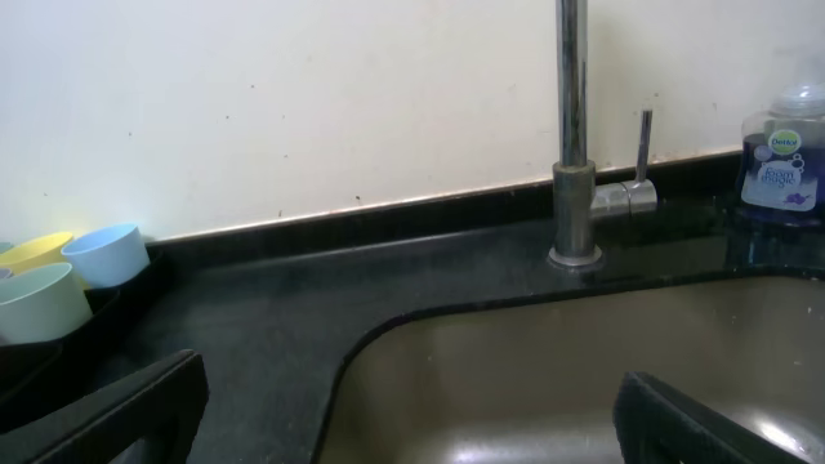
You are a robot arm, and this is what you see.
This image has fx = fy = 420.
Query: Would the chrome faucet get closer to the centre if the camera's view shifted right?
[A] no
[B] yes
Result: [B]
Query: Viewed in portrait after an anticlockwise quarter-turn, does the thin lever lie toward the bottom or top?
[A] top
[B] bottom
Result: [A]
